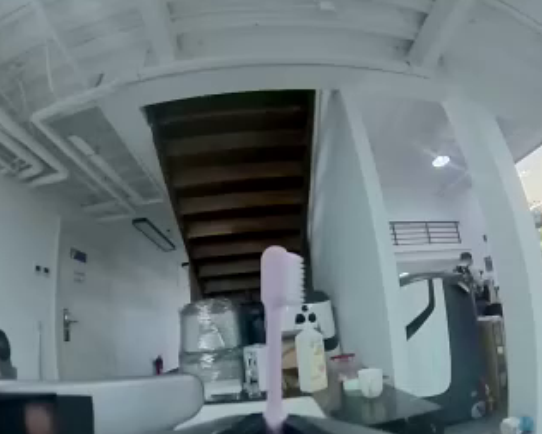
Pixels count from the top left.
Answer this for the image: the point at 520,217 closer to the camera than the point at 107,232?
yes
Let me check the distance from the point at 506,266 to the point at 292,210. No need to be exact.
6 ft
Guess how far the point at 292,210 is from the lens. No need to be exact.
8 ft
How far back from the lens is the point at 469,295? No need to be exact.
5 ft
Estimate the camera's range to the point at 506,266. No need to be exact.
4 ft
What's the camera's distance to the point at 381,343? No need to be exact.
4 ft
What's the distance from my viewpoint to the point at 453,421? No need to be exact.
3 ft
